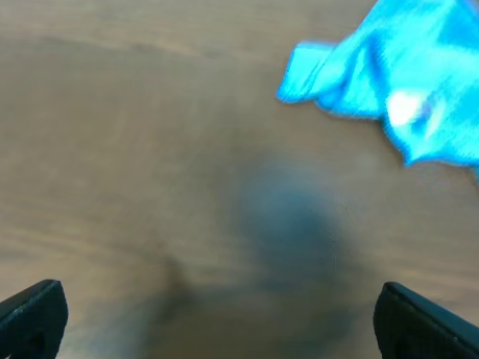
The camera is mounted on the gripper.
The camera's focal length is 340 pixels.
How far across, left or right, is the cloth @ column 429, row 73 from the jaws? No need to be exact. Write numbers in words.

Fourteen centimetres right.

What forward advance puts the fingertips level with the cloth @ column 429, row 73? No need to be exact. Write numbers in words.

Sixteen centimetres.

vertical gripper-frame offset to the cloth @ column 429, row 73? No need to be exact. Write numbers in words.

Four centimetres up.

